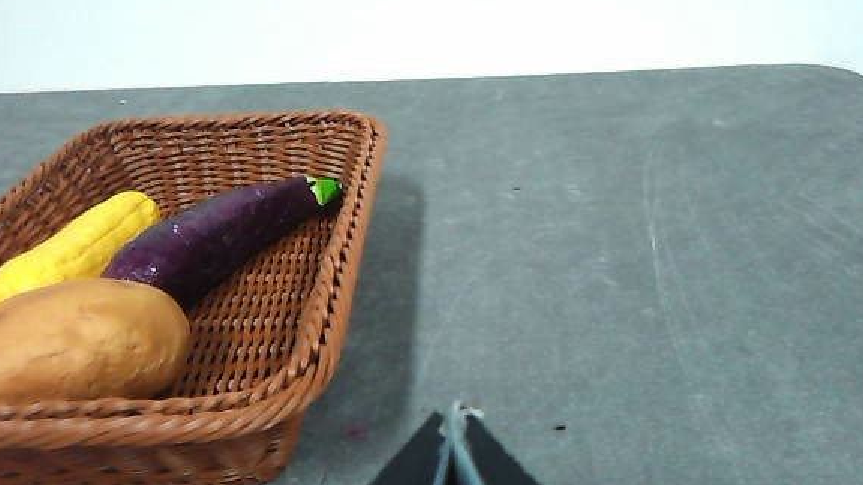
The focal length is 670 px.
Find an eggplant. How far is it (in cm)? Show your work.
Position in the image: (194, 249)
Edge pixels: (201, 203), (245, 261)
Apparent size = √((245 - 201)² + (261 - 203)²) = 73 px
Real size ≈ 3.8 cm
Depth = focal length × real size / apparent size = 670 × 3.8 / 73 = 34.9 cm
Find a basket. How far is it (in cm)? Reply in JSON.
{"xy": [270, 328], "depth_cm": 33.8}
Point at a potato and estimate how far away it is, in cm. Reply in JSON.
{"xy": [83, 339], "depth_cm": 25.1}
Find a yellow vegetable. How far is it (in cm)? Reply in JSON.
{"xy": [80, 252], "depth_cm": 32.3}
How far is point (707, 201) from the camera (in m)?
0.47
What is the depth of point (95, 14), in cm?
66.7
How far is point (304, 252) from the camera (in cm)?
40.2
